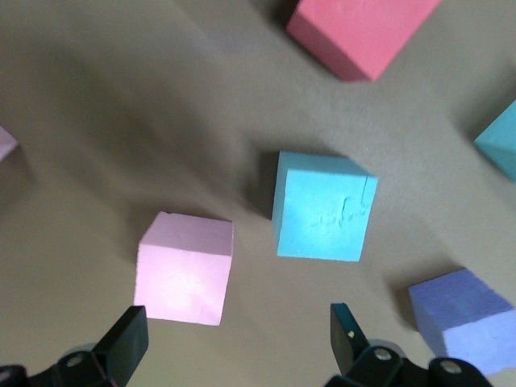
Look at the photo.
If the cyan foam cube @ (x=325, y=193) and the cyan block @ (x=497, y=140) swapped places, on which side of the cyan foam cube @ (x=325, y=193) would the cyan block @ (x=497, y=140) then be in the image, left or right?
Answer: left
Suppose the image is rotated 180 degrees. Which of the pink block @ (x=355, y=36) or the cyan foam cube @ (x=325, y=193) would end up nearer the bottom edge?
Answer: the pink block
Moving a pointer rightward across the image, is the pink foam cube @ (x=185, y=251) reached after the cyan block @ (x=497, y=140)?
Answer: no
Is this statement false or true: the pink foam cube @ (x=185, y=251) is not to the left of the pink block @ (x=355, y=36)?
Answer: false
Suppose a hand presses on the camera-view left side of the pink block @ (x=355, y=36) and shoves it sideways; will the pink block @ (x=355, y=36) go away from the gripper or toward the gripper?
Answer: away from the gripper
